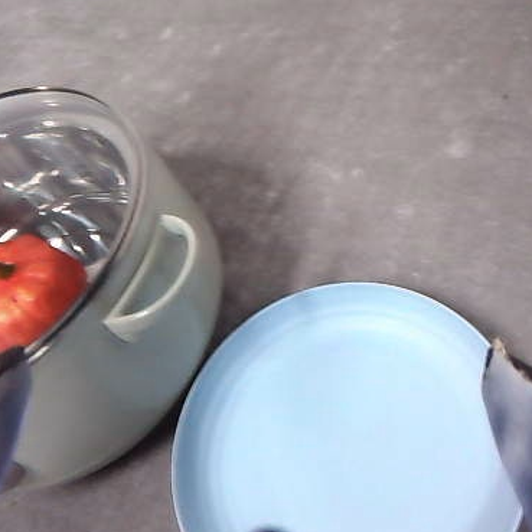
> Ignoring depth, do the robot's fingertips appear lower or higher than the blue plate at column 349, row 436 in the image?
Higher
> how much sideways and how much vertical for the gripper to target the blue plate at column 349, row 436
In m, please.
Right by 0.053 m, down by 0.174 m
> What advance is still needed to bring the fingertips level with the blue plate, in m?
0.199 m
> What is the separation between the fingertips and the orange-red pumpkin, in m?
0.301 m
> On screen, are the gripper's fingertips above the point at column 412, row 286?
No
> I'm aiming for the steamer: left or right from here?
Left
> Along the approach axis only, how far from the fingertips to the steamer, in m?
0.196 m
